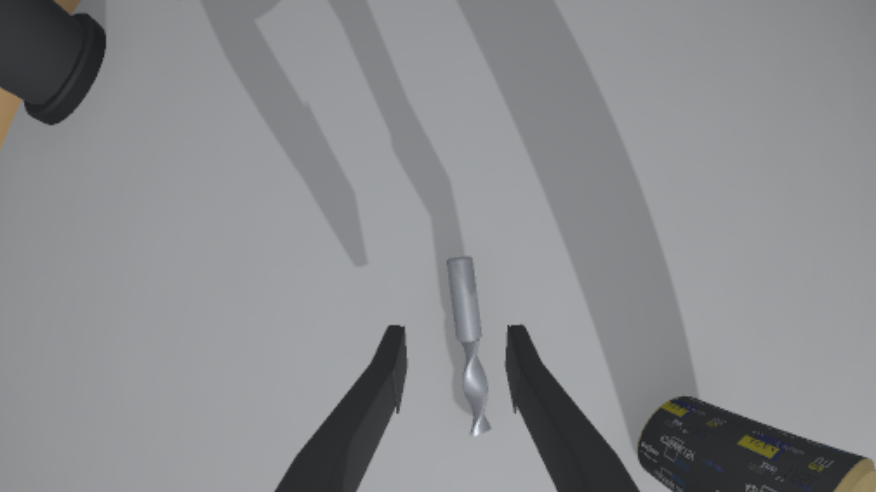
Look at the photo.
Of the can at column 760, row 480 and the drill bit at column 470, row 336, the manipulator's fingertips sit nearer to the drill bit.
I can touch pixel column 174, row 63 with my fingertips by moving 18 cm to the left, 14 cm up and 7 cm forward.
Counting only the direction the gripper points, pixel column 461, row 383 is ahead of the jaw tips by 2 cm.
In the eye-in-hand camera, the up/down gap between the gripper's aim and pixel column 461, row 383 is 3 cm down.
